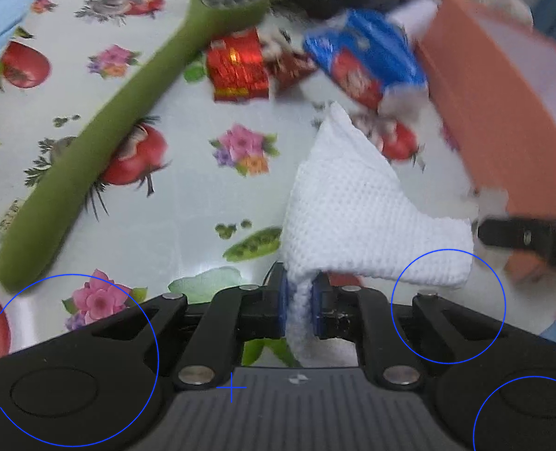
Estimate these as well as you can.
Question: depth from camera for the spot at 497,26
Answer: approx. 0.368 m

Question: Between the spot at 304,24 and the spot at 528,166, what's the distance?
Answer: approx. 0.336 m

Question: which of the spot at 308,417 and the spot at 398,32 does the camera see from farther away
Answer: the spot at 398,32

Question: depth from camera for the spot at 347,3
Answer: approx. 0.372 m

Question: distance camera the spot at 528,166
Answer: approx. 0.253 m

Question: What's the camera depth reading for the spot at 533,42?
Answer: approx. 0.385 m

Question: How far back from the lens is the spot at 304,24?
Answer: approx. 0.415 m

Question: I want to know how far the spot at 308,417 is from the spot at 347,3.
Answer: approx. 0.456 m

